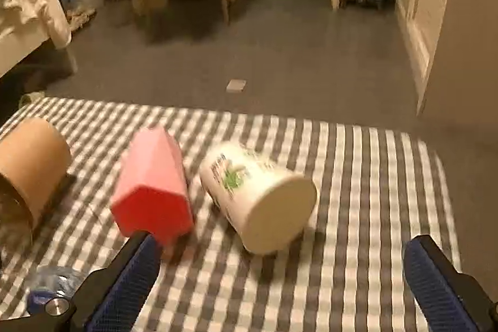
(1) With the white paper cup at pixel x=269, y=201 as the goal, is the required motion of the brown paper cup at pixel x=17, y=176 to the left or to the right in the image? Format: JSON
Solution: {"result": "right"}
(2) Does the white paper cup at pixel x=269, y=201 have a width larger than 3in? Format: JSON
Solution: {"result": false}
